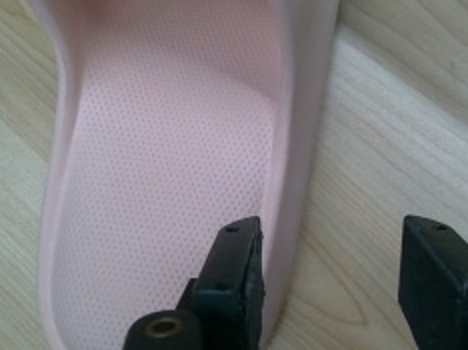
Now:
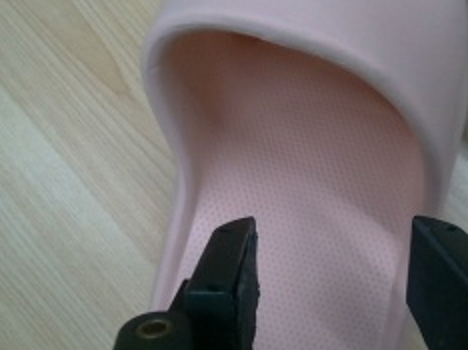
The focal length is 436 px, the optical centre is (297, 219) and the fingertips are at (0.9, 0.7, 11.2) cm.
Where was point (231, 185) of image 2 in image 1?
[116, 75]
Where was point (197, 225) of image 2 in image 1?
[80, 119]
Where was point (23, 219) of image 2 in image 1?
out of view
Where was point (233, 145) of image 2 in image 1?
[113, 34]
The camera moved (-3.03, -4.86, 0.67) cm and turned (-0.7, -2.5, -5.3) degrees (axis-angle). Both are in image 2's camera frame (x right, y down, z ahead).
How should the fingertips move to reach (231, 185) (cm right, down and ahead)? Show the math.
Same point in image 1: (116, 75)
Lens distortion: small
Corrected for the turn = (116, 75) rotated by (0.7, 2.5, 5.3) degrees = (151, 56)
Parallax in y = 56 − 185 = -129 px
Pixels from centre = 56 − 219 = -163 px
Depth = (focal length × move down − pixels from centre × move ahead) / parallax = (436 × (-4.86) − (-163) × 0.67) / (-129) = (-2118.96 − (-109.21)) / (-129) = -2009.75 / (-129) = 15.6 cm
Right of the camera = (x − centre x) × depth / focal length = (231 − 297) × 15.6 / 436 = -2.4 cm
Down from the camera = (y − centre y) × depth / focal length = (185 − 219) × 15.6 / 436 = -1.2 cm
Offset = (right, down, depth) − fingertips = (-2.4, -1.2, 15.6) − (0.9, 0.7, 11.2) = (-3.3, -1.9, 4.4) cm
Would the fingertips close on that exact spot? no
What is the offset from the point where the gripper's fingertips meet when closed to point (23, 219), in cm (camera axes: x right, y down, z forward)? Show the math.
Same point in image 1: out of view, so can't triangulate
Depth ≈ 18.2 cm
Right of the camera = (x − centre x) × depth / focal length = (23 − 297) × 18.2 / 436 = -11.4 cm
Down from the camera = (y − centre y) × depth / focal length = (219 − 219) × 18.2 / 436 = 0.0 cm
Offset = (right, down, depth) − fingertips = (-11.4, 0.0, 18.2) − (0.9, 0.7, 11.2) = (-12.3, -0.7, 7.0) cm
Would the fingertips close on that exact spot? no
